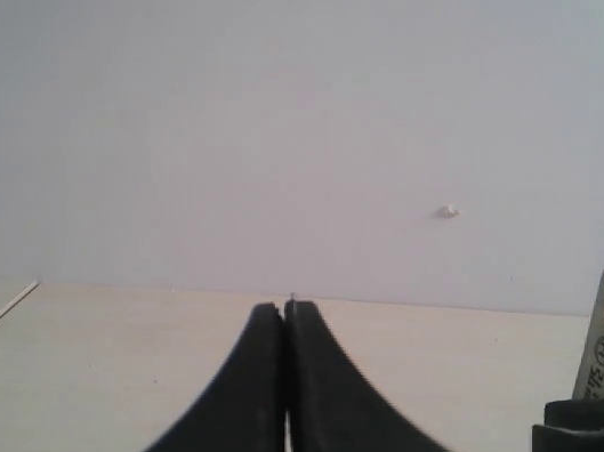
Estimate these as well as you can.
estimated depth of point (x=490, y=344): 64.3 centimetres
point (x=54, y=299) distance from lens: 70.8 centimetres
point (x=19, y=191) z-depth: 69.7 centimetres
